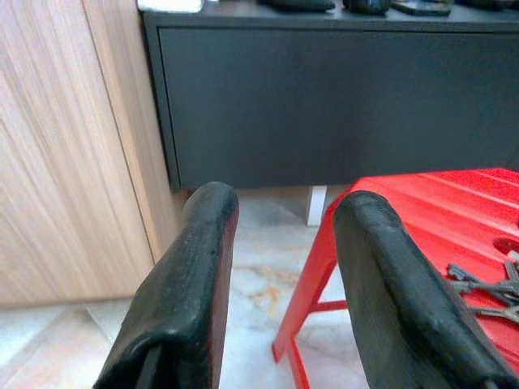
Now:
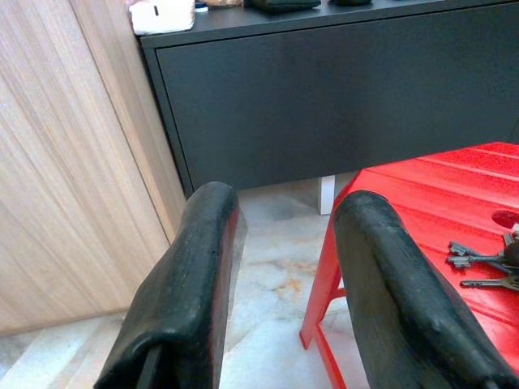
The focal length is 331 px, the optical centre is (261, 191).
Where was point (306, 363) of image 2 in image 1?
[275, 377]
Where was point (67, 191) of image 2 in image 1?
[42, 164]
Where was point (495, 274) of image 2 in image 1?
[496, 304]
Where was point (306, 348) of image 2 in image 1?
[278, 361]
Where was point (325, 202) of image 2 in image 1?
[313, 212]
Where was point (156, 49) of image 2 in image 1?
[158, 28]
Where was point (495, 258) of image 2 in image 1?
[496, 286]
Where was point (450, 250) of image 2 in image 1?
[448, 272]
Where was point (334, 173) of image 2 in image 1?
[327, 183]
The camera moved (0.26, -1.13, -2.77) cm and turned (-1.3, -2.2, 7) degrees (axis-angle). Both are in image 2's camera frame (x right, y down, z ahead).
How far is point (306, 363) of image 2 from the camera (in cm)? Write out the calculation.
Match in image 1: (275, 377)
Lens distortion: small
With the camera's turn undone = (275, 377) rotated by (1.3, 2.2, -7) degrees = (309, 364)
Parallax in x = 309 - 306 = 3 px, too small to triangulate
Depth by eye ≈ 65.9 cm
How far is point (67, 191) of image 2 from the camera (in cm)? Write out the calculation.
Match in image 1: (42, 164)
Lens distortion: small
With the camera's turn undone = (42, 164) rotated by (1.3, 2.2, -7) degrees = (58, 183)
Parallax in x = 58 - 67 = -9 px, too small to triangulate
Depth by eye ≈ 49.0 cm
